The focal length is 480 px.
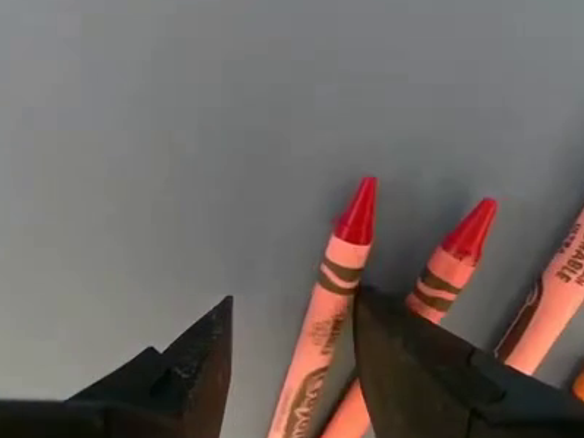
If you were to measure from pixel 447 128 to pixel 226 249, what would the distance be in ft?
0.18

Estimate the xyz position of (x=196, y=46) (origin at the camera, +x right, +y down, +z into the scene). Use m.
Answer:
(-0.020, -0.036, 0.099)

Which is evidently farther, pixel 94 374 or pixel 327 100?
pixel 94 374

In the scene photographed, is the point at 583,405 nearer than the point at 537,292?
Yes

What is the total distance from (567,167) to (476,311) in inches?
1.42

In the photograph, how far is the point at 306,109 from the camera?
10.1 centimetres

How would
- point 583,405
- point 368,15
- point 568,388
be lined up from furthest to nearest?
1. point 568,388
2. point 368,15
3. point 583,405

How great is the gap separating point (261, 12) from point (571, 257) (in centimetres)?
8.0

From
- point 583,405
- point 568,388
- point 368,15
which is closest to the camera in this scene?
point 583,405

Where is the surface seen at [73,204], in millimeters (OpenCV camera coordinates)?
(-54, -4, 113)

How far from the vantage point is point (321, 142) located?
10.3cm

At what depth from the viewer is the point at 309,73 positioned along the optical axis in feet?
0.33

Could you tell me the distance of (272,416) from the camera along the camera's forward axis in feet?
0.42

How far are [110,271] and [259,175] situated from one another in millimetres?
47

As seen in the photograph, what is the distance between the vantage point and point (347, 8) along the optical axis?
9.5 cm

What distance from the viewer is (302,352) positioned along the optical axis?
11.2cm

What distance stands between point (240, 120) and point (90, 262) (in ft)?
0.18

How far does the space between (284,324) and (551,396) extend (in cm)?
6.5

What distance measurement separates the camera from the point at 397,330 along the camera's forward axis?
0.09 m

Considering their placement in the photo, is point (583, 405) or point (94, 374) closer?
point (583, 405)

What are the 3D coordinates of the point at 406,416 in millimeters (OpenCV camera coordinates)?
(19, 33, 79)

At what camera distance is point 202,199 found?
10.9 centimetres

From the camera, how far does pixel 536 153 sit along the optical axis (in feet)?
0.33
